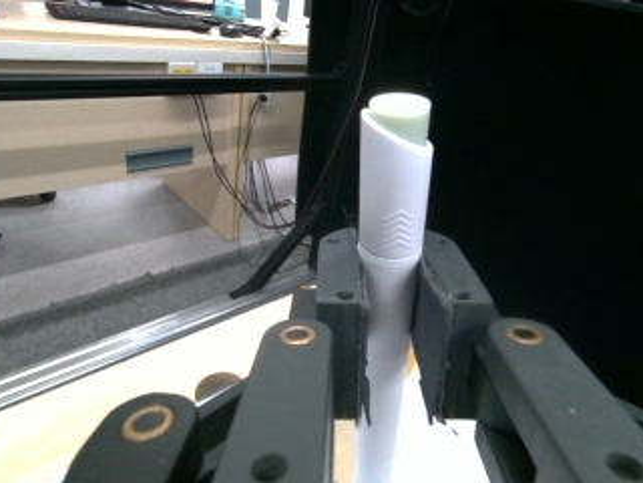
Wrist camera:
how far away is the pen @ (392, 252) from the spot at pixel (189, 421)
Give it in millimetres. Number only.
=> 52
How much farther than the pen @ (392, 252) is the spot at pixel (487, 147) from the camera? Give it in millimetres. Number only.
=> 1069
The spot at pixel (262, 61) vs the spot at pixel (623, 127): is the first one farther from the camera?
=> Yes
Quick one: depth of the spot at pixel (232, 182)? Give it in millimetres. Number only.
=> 1597
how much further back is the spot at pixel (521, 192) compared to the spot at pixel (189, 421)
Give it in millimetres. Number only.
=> 1060
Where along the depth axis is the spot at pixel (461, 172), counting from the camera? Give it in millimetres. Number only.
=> 1246
